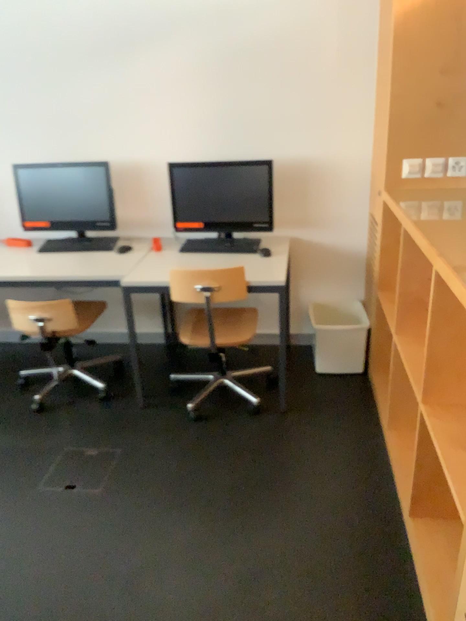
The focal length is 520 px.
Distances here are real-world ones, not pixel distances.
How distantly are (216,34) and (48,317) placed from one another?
176cm

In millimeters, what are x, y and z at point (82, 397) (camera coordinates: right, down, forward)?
(-836, 527, 2932)

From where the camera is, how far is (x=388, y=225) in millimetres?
2607

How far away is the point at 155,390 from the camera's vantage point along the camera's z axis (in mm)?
2959

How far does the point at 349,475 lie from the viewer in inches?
87.7

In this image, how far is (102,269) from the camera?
277 cm

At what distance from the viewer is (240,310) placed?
2.83 meters

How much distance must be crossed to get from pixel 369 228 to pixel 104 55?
1.76 meters

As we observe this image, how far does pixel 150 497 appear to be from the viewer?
217cm

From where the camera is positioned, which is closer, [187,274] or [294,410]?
[187,274]

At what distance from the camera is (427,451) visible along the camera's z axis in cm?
186

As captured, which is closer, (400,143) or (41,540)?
(41,540)

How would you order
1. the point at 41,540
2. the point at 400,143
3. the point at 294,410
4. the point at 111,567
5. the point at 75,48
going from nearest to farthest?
the point at 111,567 → the point at 41,540 → the point at 400,143 → the point at 294,410 → the point at 75,48

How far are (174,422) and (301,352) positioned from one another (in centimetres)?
110

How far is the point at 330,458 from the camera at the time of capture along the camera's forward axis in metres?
2.34

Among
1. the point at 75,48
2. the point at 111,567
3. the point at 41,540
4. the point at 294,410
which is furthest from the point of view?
the point at 75,48

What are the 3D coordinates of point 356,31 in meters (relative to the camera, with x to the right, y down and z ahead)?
(0.65, -1.42, 2.74)

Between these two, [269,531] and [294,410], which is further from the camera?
[294,410]

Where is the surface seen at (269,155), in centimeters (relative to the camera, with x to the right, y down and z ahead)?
(22, -87, 306)

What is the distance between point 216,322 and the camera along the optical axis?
283 centimetres

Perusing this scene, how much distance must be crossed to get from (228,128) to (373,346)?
150 centimetres

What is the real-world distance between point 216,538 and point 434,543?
77cm

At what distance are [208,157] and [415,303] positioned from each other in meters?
1.57
